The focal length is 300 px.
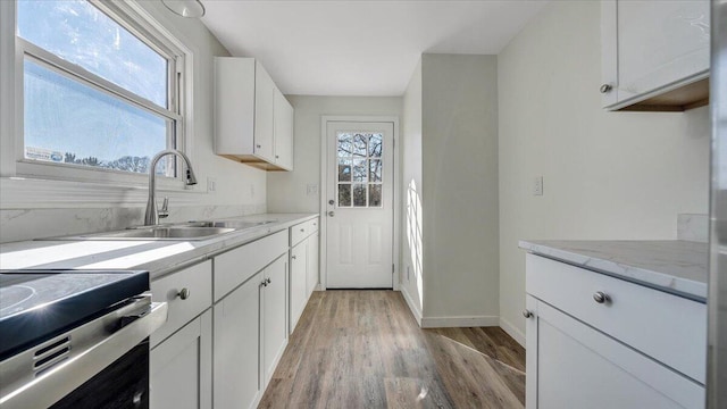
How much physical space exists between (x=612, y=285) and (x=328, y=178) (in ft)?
10.1

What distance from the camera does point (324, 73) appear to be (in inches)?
116

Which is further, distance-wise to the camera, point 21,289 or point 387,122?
point 387,122

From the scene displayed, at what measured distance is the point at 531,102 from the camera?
207 cm

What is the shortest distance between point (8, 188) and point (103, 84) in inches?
25.5

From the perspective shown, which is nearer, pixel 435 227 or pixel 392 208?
pixel 435 227

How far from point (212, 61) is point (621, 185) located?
105 inches

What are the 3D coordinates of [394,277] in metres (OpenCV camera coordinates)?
(0.37, 0.87, 3.54)

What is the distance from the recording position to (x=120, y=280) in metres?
0.48

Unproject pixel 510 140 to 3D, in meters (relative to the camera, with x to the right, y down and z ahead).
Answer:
(1.14, -0.50, 2.32)

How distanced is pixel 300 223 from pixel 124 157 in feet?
4.19

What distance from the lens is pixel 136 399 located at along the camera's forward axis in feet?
1.74

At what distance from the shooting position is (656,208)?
119cm

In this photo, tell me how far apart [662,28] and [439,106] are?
1693 mm

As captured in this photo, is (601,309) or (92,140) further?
(92,140)

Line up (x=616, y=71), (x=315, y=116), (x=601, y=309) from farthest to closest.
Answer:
(x=315, y=116) > (x=616, y=71) > (x=601, y=309)

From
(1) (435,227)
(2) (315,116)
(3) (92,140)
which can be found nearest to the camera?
(3) (92,140)

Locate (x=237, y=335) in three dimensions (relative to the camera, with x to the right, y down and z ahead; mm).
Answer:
(-503, 526, 1200)

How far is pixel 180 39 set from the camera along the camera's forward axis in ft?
6.08

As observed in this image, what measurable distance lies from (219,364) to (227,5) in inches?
81.3

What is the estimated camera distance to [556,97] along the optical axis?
182 cm

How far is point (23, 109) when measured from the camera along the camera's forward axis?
101cm

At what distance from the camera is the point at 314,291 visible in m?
3.45
